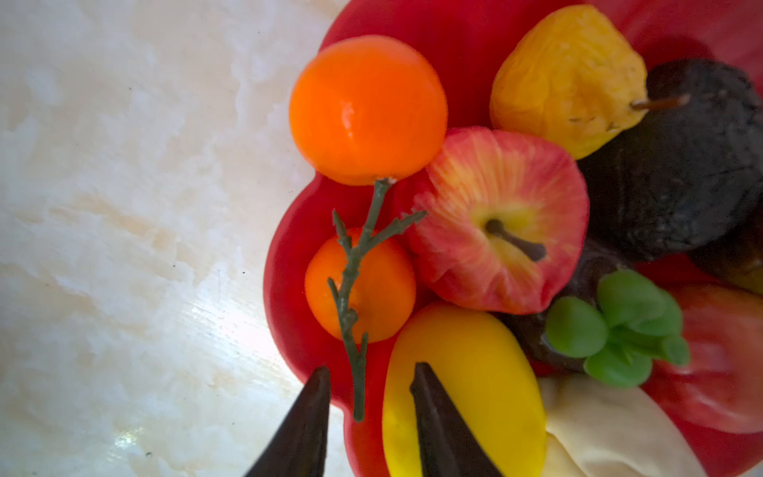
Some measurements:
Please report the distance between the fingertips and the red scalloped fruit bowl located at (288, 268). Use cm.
4.9 centimeters.
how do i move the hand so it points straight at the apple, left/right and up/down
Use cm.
3.7 centimeters right and 5.4 centimeters up.
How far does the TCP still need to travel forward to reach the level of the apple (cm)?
1.1 centimeters.
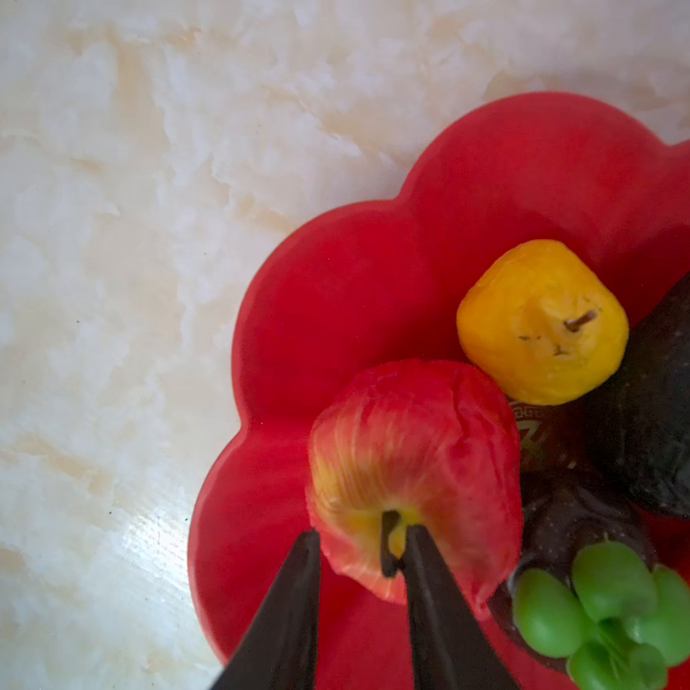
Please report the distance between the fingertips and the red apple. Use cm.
2.6 centimeters.
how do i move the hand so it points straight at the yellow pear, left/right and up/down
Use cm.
5.5 centimeters right and 3.7 centimeters up.
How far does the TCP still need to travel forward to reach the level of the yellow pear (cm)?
4.7 centimeters.
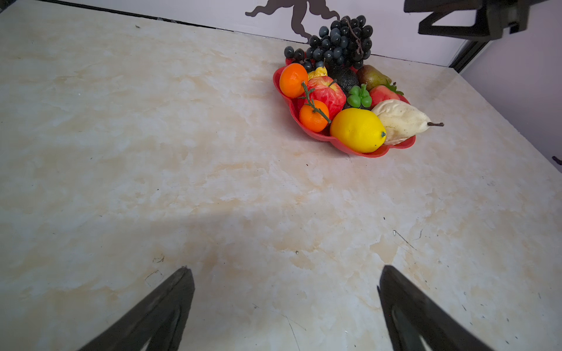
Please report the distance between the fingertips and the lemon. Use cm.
22.0 centimeters.
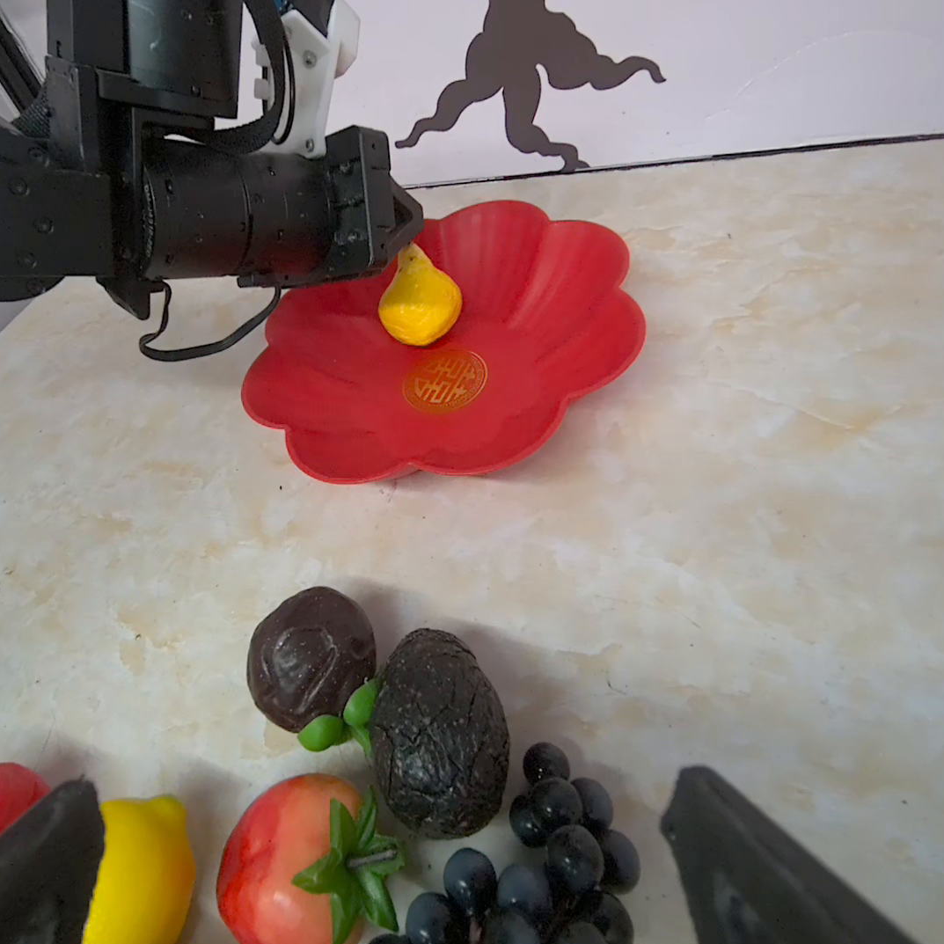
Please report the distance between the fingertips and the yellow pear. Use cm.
35.0 centimeters.
